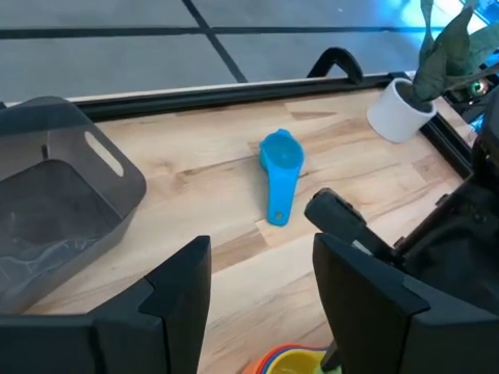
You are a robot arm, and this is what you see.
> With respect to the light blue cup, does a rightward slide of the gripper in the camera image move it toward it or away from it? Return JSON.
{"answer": "toward it"}
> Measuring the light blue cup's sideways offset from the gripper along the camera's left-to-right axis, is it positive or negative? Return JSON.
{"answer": "positive"}
